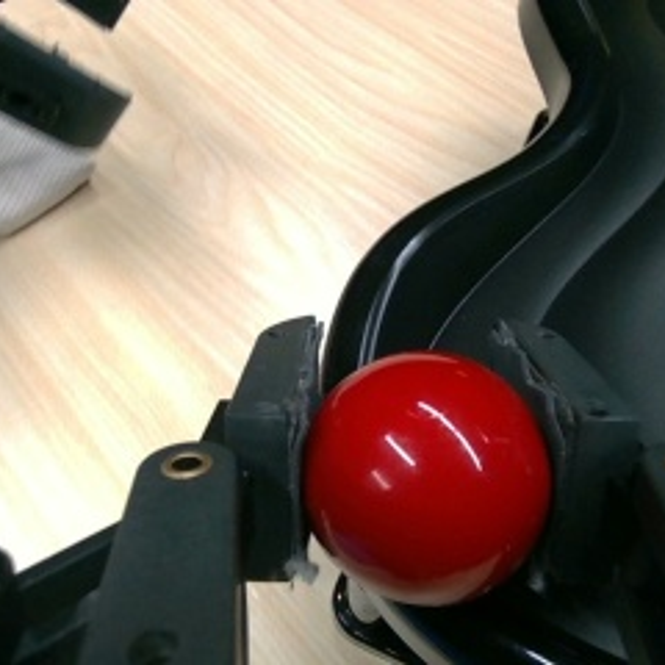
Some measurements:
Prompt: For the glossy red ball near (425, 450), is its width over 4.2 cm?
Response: No.

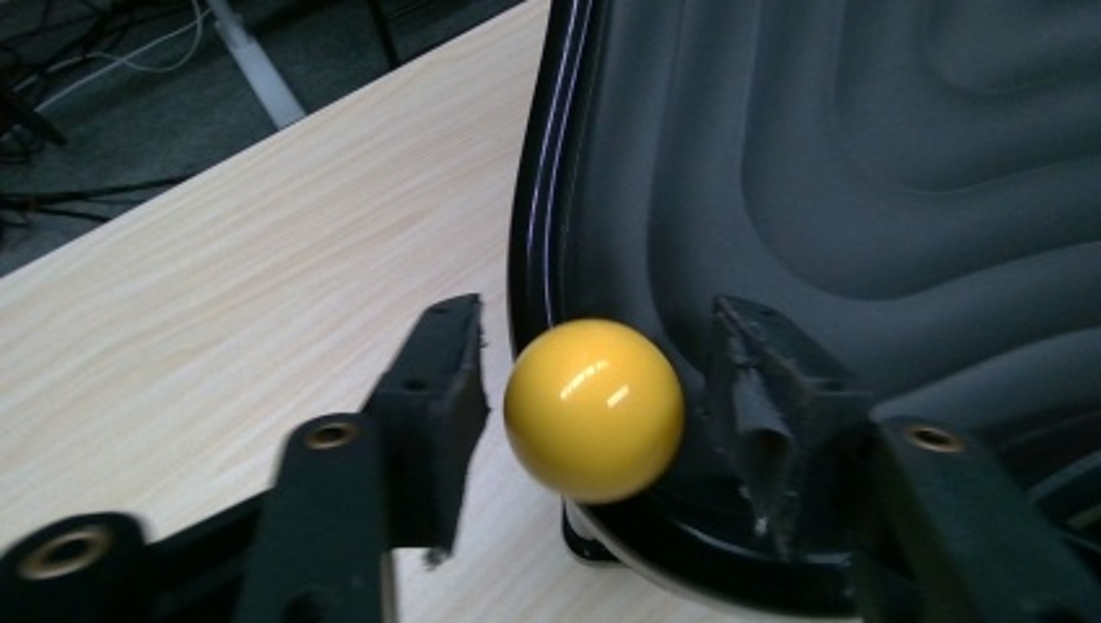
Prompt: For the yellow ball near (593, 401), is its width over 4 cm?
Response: No.

